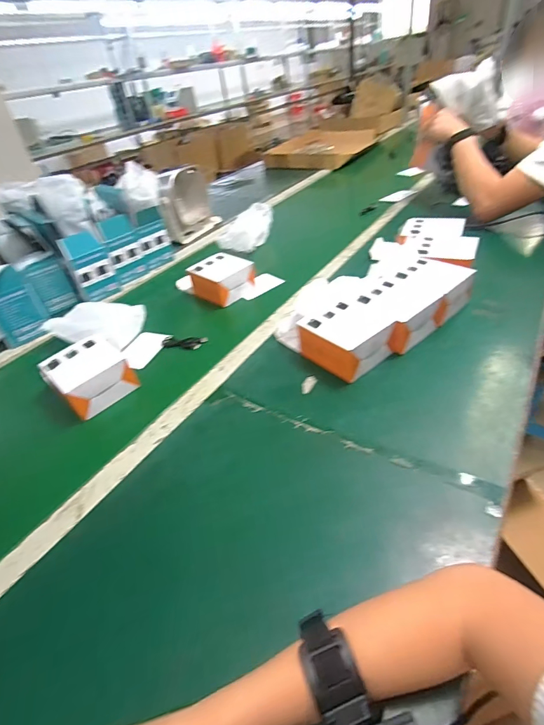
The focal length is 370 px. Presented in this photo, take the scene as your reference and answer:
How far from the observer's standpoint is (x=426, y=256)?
0.697 meters

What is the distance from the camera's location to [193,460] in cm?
47.9

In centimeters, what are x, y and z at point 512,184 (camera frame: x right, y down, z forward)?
(55.6, -41.2, 85.7)

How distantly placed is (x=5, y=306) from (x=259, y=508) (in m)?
0.647

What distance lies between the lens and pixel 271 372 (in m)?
0.601

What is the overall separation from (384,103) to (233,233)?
1.801 metres

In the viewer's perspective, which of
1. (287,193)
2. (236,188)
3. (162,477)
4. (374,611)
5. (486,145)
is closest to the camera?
(374,611)

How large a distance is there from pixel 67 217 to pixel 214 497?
0.698 metres

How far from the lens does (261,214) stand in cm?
104.6

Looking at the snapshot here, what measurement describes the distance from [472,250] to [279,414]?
48.4 cm

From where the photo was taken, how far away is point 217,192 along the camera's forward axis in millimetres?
1588

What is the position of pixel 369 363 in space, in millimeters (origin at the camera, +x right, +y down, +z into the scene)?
(148, 1, 561)

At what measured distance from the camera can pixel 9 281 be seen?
72.0cm

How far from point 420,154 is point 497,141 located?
0.226m

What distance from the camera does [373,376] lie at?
570 mm

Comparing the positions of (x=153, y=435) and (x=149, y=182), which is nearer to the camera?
(x=153, y=435)

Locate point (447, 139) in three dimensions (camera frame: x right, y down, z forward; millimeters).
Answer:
(476, -603, 1004)

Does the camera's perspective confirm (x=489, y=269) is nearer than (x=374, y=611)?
No

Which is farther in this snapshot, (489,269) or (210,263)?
(489,269)

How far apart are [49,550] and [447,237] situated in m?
0.832

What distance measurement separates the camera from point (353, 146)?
71.67 inches

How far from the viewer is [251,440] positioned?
1.612 ft

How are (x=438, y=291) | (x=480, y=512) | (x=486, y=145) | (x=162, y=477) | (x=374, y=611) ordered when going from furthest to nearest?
(x=486, y=145)
(x=438, y=291)
(x=162, y=477)
(x=480, y=512)
(x=374, y=611)
